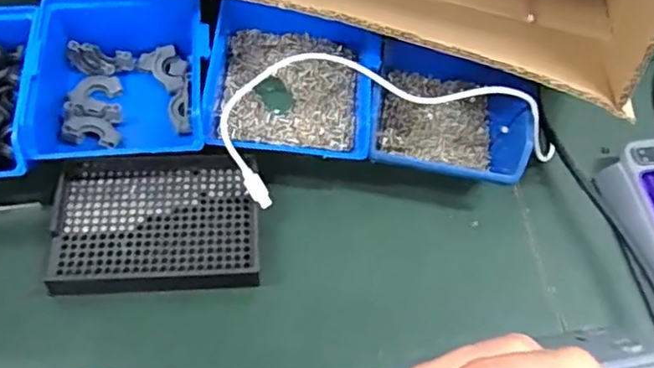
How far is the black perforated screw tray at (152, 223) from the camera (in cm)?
43.0
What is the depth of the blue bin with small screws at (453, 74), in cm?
47.4
